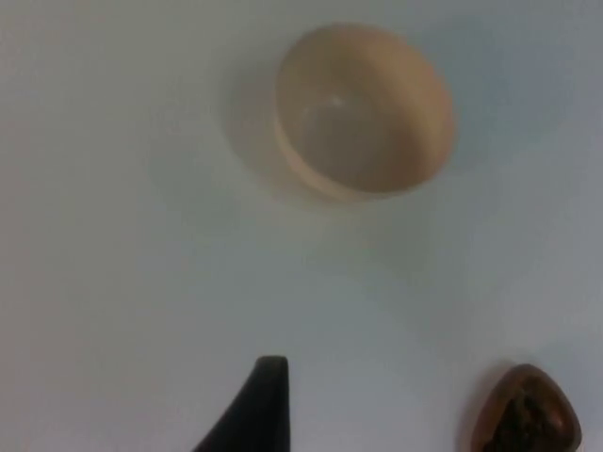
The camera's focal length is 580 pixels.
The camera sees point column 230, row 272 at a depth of 0.43 meters.
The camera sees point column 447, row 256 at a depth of 0.48 meters.
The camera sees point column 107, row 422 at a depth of 0.38 meters.
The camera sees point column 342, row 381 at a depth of 0.43 meters.
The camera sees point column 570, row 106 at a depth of 0.56 meters.
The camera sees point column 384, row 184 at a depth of 0.46 meters.
